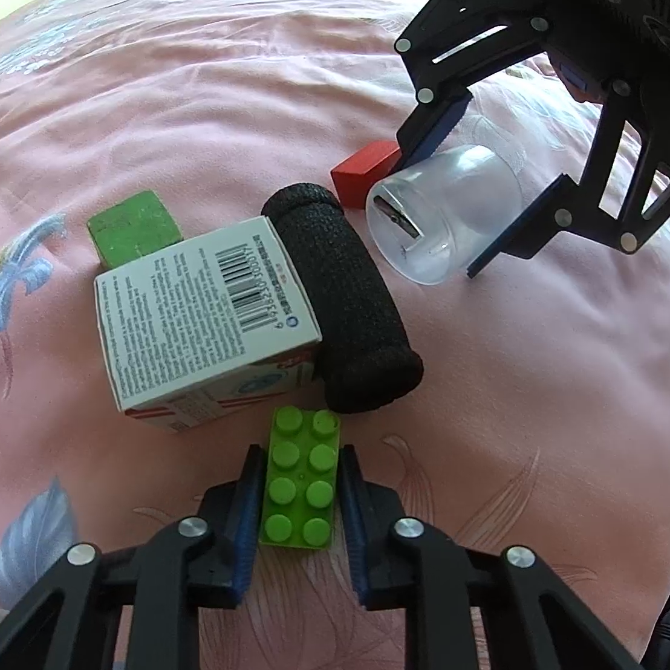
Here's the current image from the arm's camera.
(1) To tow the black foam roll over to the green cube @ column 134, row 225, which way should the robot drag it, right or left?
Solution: Left
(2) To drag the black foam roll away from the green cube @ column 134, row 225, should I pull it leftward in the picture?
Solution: No
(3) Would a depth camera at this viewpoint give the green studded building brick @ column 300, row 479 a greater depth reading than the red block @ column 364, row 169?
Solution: No
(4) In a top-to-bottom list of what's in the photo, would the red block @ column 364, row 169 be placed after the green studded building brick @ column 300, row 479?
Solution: No
